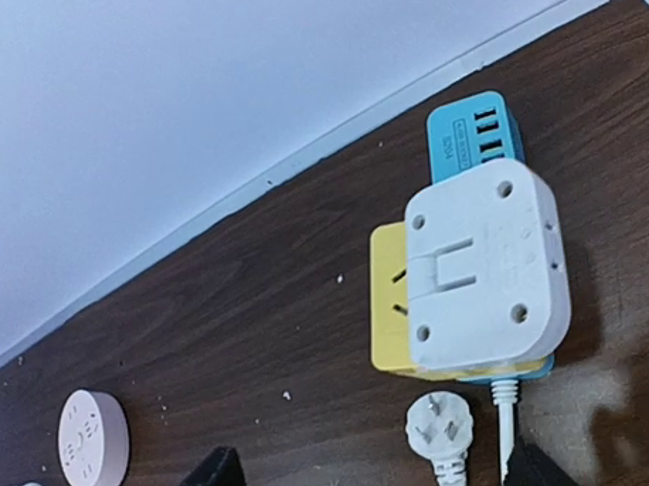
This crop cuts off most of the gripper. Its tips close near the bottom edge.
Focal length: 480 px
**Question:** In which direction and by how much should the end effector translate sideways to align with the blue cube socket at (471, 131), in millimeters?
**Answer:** Laterally, the blue cube socket at (471, 131) lies away from the gripper tips by 56 mm to the right.

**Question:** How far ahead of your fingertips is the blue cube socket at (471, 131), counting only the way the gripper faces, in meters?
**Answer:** The approach depth from the fingertips to the blue cube socket at (471, 131) is about 0.198 m.

